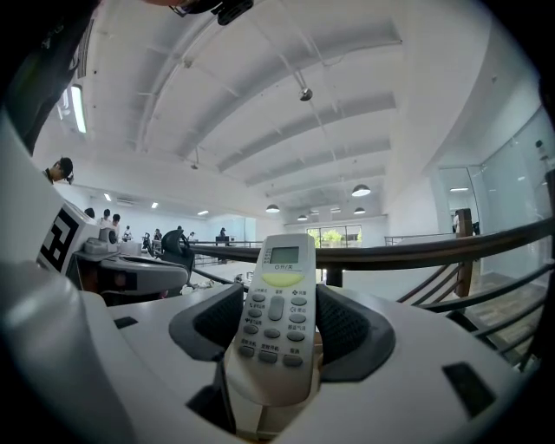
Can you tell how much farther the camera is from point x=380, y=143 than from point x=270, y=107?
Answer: 2.3 feet.
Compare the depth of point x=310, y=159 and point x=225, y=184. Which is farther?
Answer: Point x=225, y=184.
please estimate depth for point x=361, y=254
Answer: 1.3 feet.
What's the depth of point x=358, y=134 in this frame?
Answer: 9.4 feet.
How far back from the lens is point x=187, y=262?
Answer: 2.2 feet.
